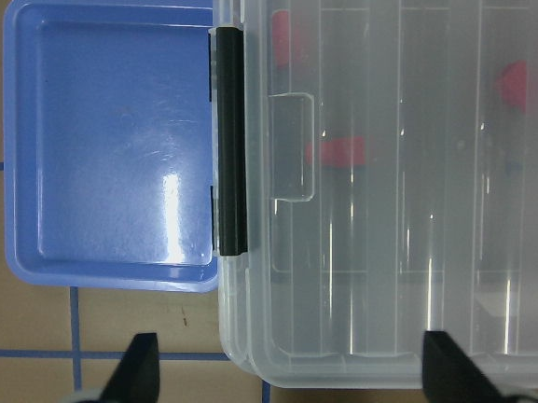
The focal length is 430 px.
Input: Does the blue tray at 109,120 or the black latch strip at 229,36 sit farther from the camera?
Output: blue tray
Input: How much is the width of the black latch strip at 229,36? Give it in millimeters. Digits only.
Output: 20
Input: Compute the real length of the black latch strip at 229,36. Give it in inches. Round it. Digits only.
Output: 7
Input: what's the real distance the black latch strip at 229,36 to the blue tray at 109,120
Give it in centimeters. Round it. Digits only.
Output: 24
